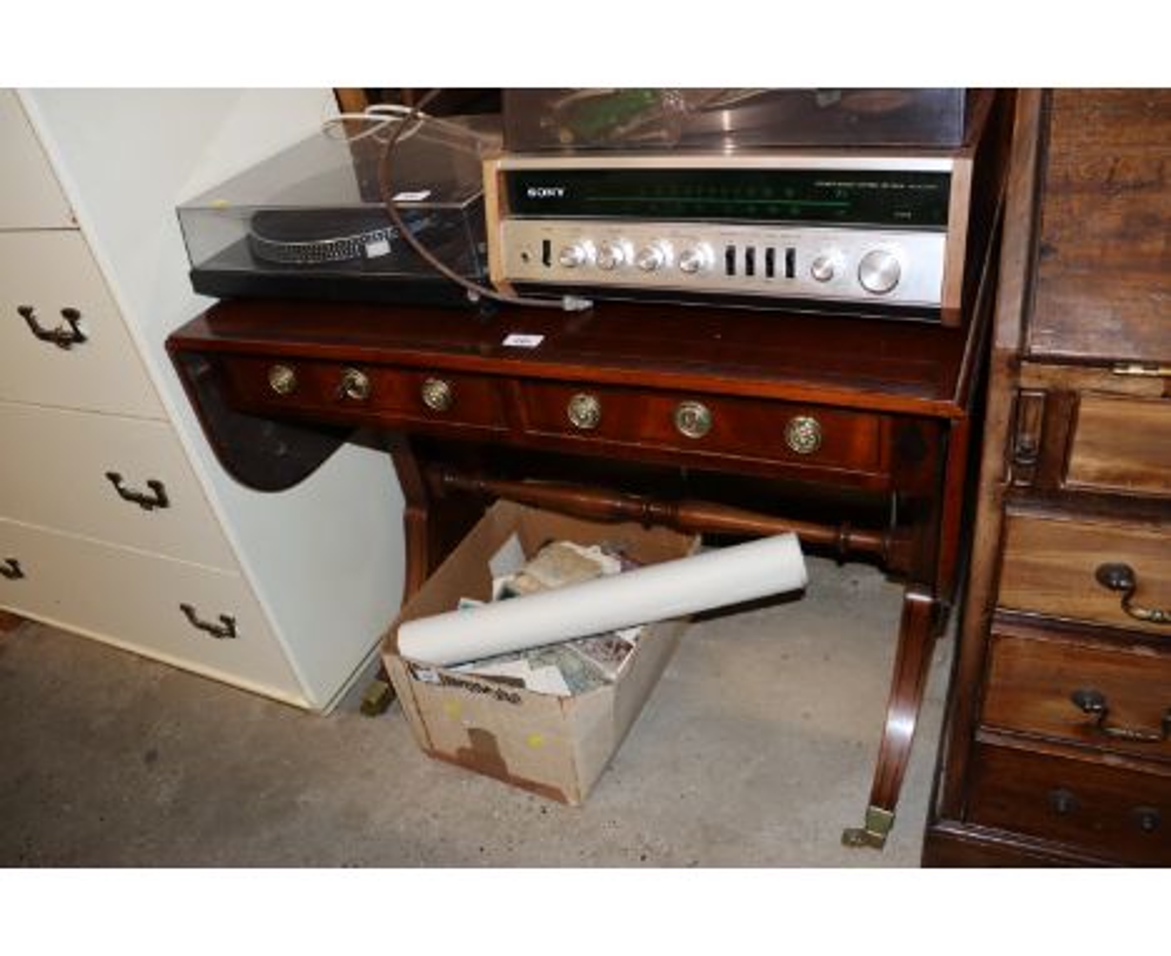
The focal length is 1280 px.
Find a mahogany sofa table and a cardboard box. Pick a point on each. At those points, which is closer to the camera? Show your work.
Mahogany sofa table: at (626, 429), depth ≈ 137.0 cm
Cardboard box: at (521, 714), depth ≈ 160.2 cm
Compare the depths: 137.0 < 160.2
Answer: mahogany sofa table
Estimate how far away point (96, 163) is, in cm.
142.3
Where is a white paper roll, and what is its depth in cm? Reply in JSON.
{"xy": [609, 601], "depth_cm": 164.1}
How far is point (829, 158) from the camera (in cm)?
117.8
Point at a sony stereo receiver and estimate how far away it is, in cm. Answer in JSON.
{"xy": [751, 226], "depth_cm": 123.7}
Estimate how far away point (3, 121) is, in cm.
137.2
